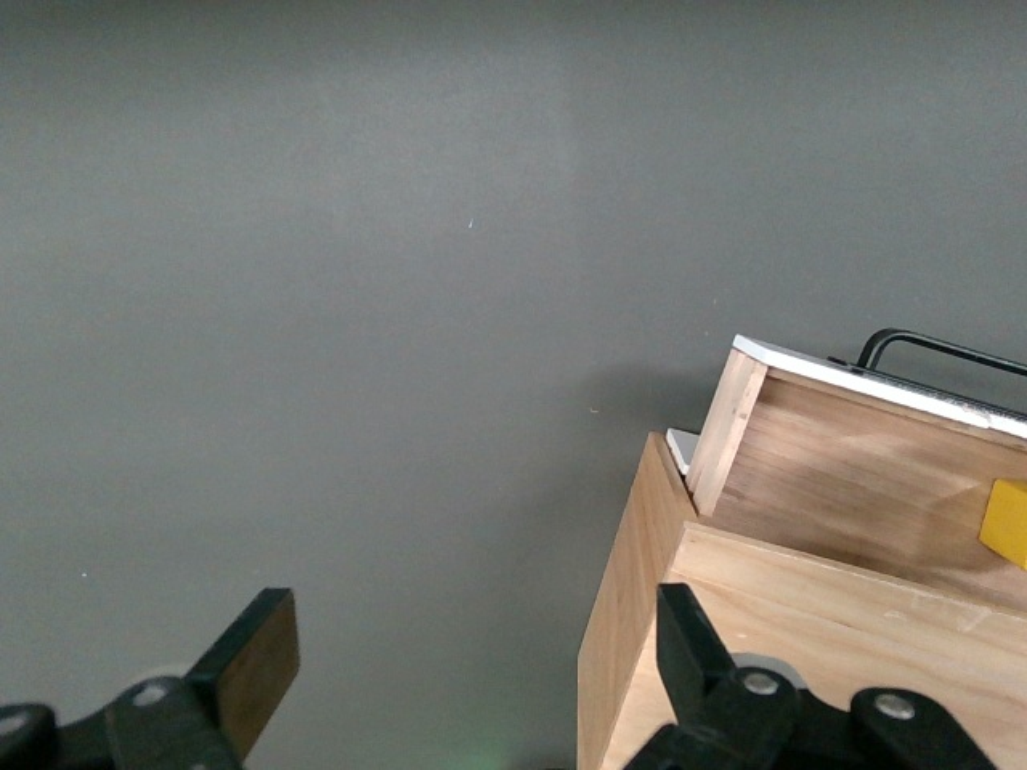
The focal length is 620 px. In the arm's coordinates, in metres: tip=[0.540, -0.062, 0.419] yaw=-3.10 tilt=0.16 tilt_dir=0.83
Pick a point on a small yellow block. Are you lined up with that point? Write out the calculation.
Small yellow block: at (1003, 530)
Spot straight below the gripper: (558, 366)
Offset right in the image: about 0.314 m
Offset up in the image: about -0.092 m
Image right, in the arm's axes = (cos(yaw), sin(yaw)) = (cos(-3.10), sin(-3.10)) = (-0.999, -0.042)
Image up, in the arm's axes = (-sin(yaw), cos(yaw)) = (0.042, -0.999)
Move = offset right * image right + offset up * image up = 0.314 * (-0.999, -0.042) + (-0.092) * (0.042, -0.999) = (-0.318, 0.079) m
Target = tip + move = (0.540, -0.062) + (-0.318, 0.079) = (0.222, 0.017) m
Distance to move = sqrt((-0.318)^2 + 0.079^2) = 0.328 m
Lined up (within 0.02 m)? 0.328 >= 0.02, so no
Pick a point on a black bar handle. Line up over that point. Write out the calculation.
Black bar handle: at (883, 337)
Spot straight below the gripper: (558, 366)
Offset right in the image: about 0.221 m
Offset up in the image: about 0.043 m
Image right, in the arm's axes = (cos(yaw), sin(yaw)) = (cos(-3.10), sin(-3.10)) = (-0.999, -0.042)
Image up, in the arm's axes = (-sin(yaw), cos(yaw)) = (0.042, -0.999)
Move = offset right * image right + offset up * image up = 0.221 * (-0.999, -0.042) + 0.043 * (0.042, -0.999) = (-0.219, -0.052) m
Target = tip + move = (0.540, -0.062) + (-0.219, -0.052) = (0.321, -0.114) m
Distance to move = sqrt((-0.219)^2 + (-0.052)^2) = 0.225 m
Lined up to begin with (within 0.02 m)? 0.225 >= 0.02, so no
